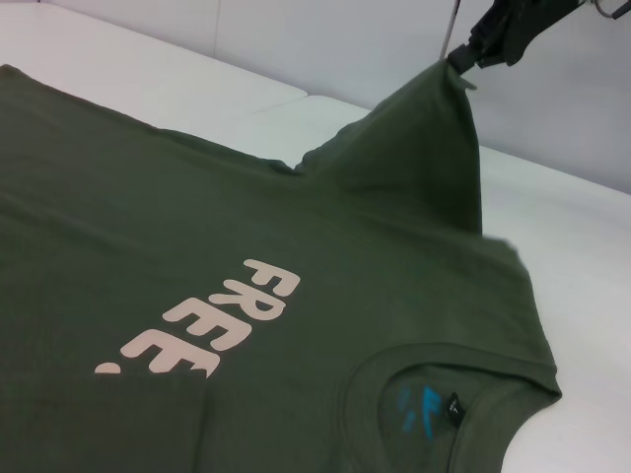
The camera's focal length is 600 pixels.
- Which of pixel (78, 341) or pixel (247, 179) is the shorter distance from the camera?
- pixel (78, 341)
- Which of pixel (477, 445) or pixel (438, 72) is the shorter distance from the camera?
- pixel (477, 445)
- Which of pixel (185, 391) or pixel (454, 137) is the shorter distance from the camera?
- pixel (185, 391)
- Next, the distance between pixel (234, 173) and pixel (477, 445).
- 34.8 centimetres
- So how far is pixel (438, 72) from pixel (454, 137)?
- 5.8 centimetres
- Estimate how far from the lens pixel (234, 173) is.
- 57.8 centimetres
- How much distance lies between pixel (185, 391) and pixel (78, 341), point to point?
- 7.2 centimetres
